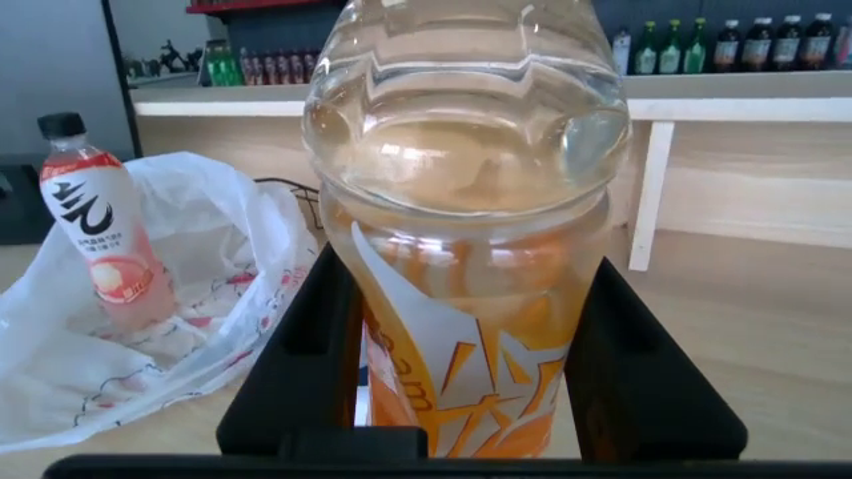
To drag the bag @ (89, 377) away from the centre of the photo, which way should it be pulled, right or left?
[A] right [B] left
B
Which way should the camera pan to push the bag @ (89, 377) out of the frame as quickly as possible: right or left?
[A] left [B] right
B
